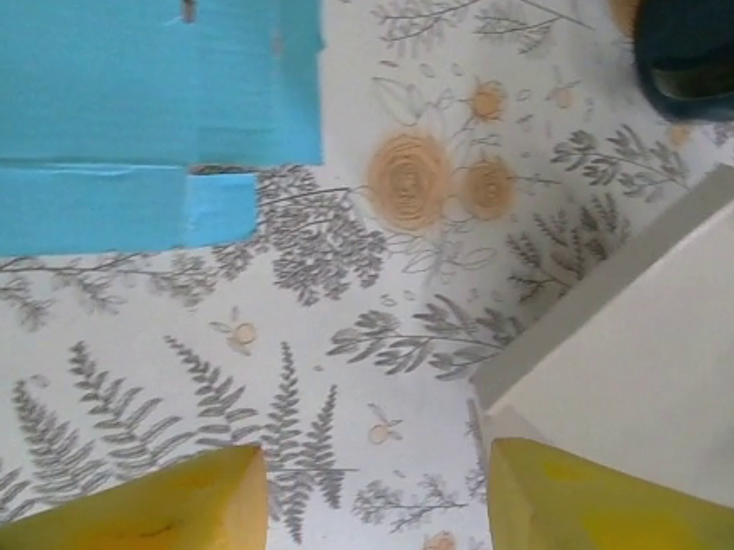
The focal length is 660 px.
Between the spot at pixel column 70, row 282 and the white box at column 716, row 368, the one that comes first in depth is the spot at pixel column 70, row 282.
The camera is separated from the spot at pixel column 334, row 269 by 25.6 cm.
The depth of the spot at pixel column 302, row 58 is 23.1 cm.
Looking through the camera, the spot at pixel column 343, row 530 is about 26.9 cm away.
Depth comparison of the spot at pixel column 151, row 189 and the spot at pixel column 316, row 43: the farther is the spot at pixel column 316, row 43.
